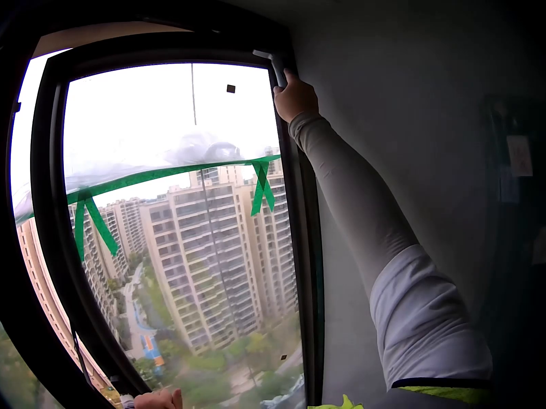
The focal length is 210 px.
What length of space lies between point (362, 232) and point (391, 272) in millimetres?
63

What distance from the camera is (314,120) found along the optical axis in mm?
283

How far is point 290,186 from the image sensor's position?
471mm

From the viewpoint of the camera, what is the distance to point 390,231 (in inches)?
7.97

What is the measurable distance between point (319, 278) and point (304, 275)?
38mm

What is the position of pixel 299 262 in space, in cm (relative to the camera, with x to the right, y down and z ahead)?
(6.2, 13.7, 48.6)

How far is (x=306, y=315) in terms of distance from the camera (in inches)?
19.59

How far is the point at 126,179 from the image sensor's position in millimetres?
304

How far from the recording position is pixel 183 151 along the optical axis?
37.2 centimetres

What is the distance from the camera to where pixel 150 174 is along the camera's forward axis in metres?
0.33

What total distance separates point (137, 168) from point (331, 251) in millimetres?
440

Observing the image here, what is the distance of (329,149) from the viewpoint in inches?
10.39

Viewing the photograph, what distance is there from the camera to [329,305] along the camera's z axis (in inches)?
18.46

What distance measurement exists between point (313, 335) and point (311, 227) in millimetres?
318

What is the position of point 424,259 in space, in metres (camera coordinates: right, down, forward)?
(0.155, 0.053, 0.168)

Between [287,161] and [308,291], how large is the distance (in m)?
0.32

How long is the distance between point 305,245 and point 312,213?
0.252ft

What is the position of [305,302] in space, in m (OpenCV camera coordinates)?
(0.084, 0.250, 0.495)
